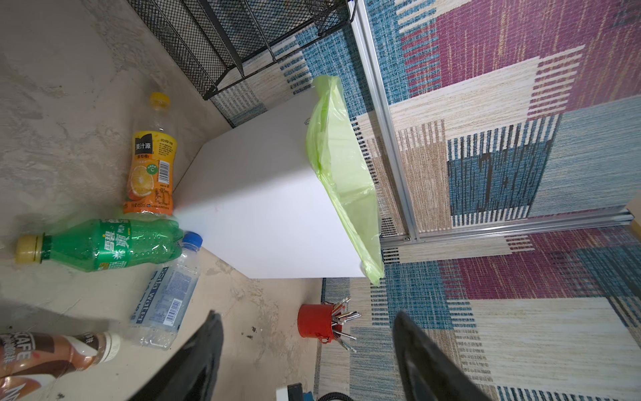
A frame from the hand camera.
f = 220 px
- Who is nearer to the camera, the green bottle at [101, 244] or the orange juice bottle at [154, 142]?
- The green bottle is nearer.
